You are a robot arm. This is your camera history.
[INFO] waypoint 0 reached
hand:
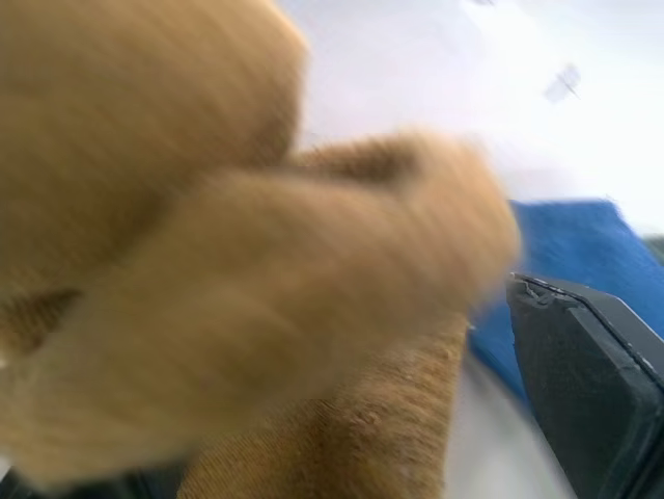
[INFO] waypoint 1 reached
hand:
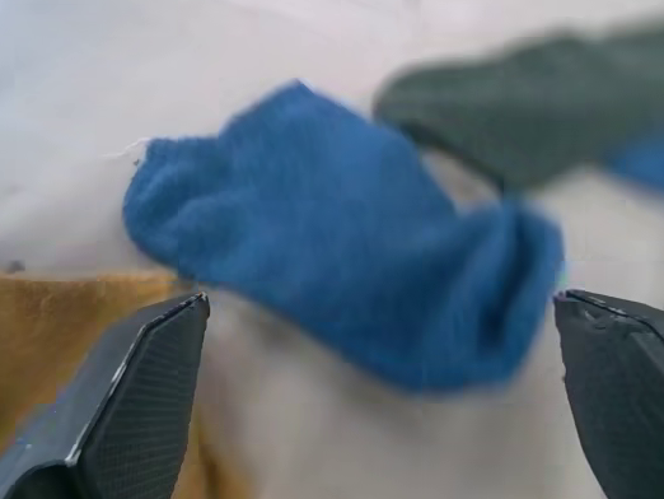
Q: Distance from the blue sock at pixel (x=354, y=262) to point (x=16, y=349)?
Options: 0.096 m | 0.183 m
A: 0.096 m
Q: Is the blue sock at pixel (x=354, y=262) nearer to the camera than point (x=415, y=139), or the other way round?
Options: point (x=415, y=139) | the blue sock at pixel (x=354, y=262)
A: the blue sock at pixel (x=354, y=262)
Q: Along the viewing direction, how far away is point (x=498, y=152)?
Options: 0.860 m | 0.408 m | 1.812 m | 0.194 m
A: 0.194 m
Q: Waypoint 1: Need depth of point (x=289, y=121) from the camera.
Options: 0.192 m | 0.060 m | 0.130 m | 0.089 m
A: 0.192 m
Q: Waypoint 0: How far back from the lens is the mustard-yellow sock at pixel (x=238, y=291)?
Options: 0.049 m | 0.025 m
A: 0.049 m
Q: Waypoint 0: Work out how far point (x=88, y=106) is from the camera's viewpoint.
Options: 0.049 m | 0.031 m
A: 0.049 m
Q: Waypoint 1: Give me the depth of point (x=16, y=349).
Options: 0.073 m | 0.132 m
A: 0.132 m
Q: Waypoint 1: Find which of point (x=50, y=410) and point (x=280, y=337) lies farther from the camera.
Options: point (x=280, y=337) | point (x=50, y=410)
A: point (x=280, y=337)
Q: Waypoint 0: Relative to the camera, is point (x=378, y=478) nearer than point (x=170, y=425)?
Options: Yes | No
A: No
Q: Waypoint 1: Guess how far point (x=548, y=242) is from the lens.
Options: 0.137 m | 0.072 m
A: 0.137 m
